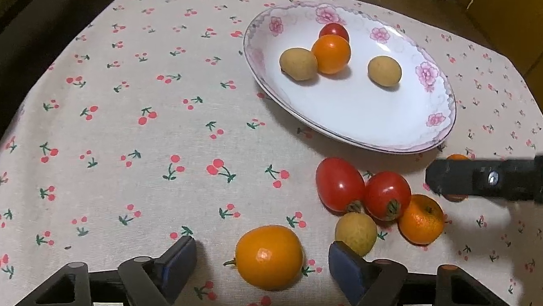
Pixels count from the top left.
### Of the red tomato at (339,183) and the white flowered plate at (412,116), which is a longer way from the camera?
white flowered plate

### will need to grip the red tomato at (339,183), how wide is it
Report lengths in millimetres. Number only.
28

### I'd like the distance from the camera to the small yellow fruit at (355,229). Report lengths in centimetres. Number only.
16.6

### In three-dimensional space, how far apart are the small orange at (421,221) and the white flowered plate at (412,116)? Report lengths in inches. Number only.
4.1

